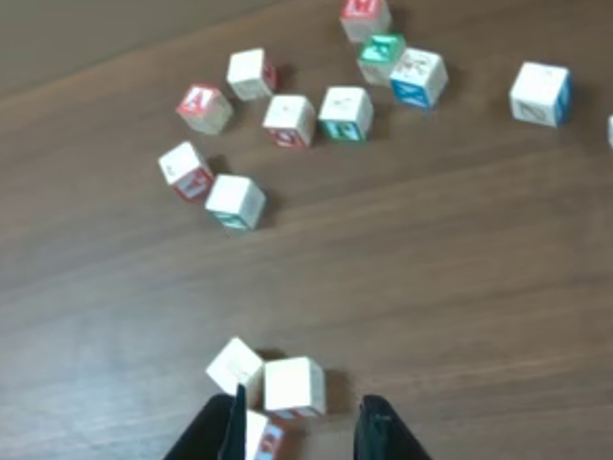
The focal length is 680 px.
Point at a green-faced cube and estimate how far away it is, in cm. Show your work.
Position in the image: (344, 113)
Opposite edges: (345, 86), (345, 139)
Size in the image = 139 − 86 = 53 px
Actual size ≈ 4.0 cm
Distance from the camera = focal length × actual size / size in the image = 680 × 4.0 / 53 = 51.3 cm
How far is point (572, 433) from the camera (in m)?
0.374
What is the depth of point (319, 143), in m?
0.542
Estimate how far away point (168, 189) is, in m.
0.576
